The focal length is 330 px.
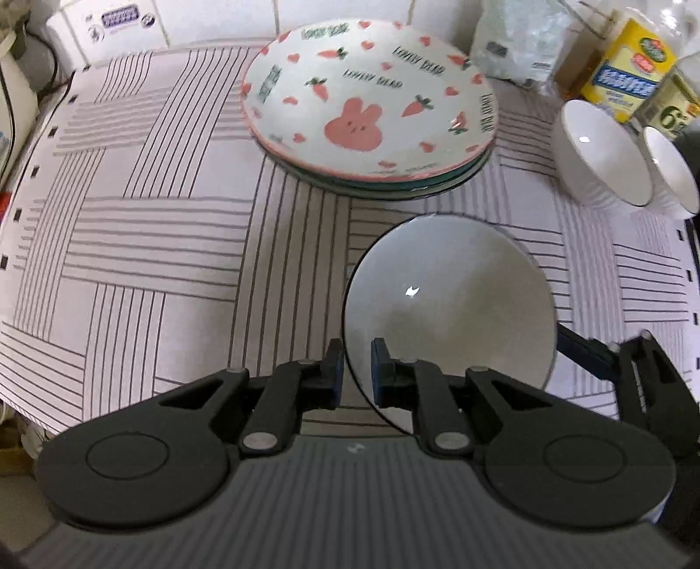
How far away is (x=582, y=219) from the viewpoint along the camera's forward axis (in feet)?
0.803

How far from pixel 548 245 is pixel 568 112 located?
0.145m

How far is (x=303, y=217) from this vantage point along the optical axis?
223 mm

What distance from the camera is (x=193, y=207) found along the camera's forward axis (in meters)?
0.220

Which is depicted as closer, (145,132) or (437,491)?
(437,491)

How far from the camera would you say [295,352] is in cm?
19.2

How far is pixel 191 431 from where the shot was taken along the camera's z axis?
6.2 cm

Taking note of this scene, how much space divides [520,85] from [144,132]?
0.401 meters

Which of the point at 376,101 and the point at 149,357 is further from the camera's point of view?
the point at 376,101

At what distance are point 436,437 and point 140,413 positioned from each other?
72 mm

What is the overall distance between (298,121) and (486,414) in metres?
0.239

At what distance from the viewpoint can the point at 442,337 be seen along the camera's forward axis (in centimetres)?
19.1

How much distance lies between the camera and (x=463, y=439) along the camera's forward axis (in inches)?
2.50

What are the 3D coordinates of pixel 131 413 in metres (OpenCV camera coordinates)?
(-0.057, 0.031, 0.064)

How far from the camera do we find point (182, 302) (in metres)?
0.194

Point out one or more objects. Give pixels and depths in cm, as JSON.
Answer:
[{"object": "striped worktop", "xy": [153, 245], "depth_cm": 20.6}, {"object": "big black-rimmed bowl", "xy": [446, 307], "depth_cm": 19.0}]

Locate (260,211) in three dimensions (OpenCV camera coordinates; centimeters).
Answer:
(-6.7, -5.6, 22.1)

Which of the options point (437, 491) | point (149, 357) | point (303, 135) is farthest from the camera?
point (303, 135)
